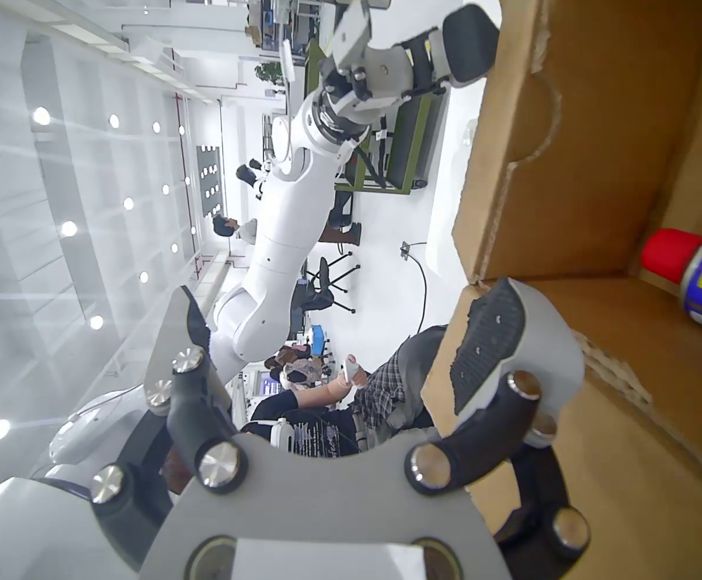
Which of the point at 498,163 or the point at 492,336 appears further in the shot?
the point at 498,163

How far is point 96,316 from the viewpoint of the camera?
166.20 inches

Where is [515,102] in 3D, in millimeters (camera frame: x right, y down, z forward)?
(105, -119, 168)

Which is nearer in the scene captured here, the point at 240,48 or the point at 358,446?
the point at 358,446

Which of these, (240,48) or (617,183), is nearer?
(617,183)

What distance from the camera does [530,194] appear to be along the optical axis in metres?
0.20

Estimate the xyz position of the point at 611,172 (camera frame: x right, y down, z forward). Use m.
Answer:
(0.204, -0.091, 0.206)

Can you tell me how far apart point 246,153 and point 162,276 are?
3083 mm

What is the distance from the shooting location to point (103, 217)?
13.274 feet

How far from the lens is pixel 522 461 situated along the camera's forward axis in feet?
0.25

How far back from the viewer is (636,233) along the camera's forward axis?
23.7cm

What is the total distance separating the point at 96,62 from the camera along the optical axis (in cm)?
348.7

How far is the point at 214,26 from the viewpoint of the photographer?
385.5 centimetres

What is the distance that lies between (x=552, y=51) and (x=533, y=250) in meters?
0.13

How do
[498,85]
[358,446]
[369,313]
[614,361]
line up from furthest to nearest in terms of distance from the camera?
1. [369,313]
2. [358,446]
3. [498,85]
4. [614,361]

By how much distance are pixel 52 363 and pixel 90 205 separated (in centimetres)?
240.3

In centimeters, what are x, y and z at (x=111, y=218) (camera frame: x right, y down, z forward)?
(-395.8, -116.1, 420.9)

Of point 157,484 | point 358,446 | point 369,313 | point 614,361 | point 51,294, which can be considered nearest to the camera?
point 157,484

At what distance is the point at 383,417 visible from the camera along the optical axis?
0.95 meters

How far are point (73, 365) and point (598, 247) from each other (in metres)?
6.02

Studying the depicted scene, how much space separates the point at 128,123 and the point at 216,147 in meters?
1.55

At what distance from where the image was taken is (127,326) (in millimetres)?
4760

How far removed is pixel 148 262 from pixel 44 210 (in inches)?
74.92
